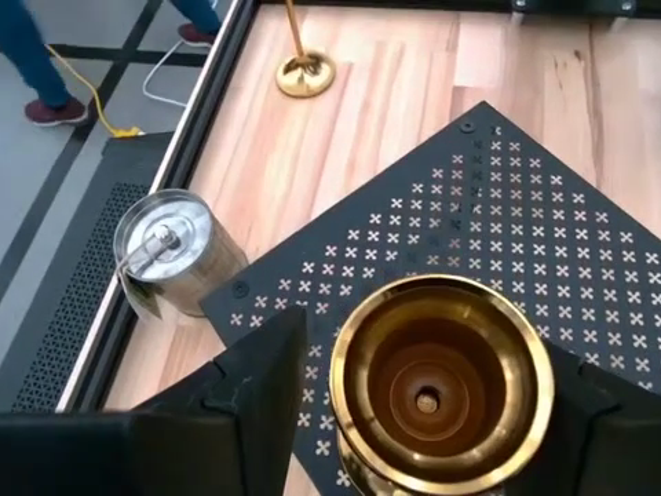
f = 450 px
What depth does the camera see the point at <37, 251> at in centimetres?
151.1 centimetres.
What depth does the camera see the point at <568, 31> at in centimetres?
48.6 centimetres.
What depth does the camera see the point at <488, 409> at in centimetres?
7.7 centimetres.
